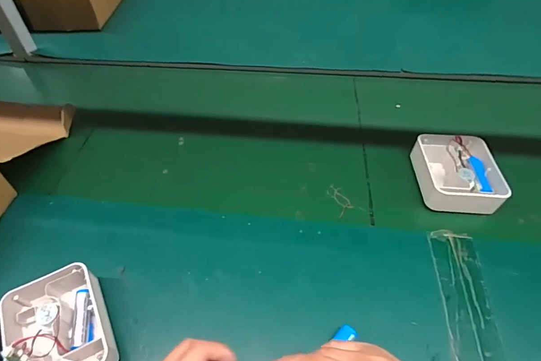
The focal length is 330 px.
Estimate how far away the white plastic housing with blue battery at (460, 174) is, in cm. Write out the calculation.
Edges: (415, 175), (503, 175)
Real span: about 13.3 cm
Apparent span = 503 - 415 = 88 px
Distance = focal length * real span / apparent span = 330 * 13.3 / 88 = 49.9 cm
